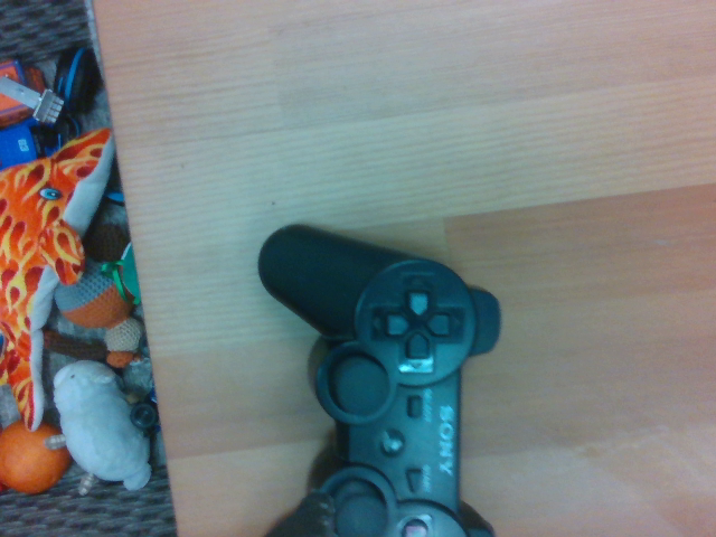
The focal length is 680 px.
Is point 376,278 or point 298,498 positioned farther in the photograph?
point 298,498

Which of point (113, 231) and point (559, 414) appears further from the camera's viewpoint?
point (113, 231)

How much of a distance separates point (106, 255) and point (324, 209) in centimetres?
48.9

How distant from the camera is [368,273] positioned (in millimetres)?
249

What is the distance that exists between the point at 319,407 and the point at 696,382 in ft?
0.537

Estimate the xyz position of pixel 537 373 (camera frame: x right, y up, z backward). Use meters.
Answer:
(0.077, -0.049, -0.295)

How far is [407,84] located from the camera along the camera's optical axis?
28.9 cm

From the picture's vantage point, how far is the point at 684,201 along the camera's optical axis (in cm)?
29.3

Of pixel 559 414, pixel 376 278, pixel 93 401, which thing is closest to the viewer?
pixel 376 278

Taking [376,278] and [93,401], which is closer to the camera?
[376,278]

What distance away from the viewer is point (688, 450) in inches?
11.73

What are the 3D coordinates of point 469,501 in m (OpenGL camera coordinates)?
(0.048, -0.105, -0.298)

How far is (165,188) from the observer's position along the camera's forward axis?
0.288 m

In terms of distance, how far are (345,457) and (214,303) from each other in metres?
0.087

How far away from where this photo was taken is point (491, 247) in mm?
292

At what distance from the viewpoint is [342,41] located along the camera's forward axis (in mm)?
287

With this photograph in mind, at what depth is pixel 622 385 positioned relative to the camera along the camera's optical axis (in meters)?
0.296

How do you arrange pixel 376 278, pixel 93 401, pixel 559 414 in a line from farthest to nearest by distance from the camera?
pixel 93 401 > pixel 559 414 > pixel 376 278

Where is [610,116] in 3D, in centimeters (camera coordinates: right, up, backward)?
(10.6, 6.1, -29.1)

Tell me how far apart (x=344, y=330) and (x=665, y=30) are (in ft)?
0.613

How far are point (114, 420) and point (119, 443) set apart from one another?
0.078 ft

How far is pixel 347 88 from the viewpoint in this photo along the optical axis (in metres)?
0.288

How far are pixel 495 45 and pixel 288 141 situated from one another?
0.316ft
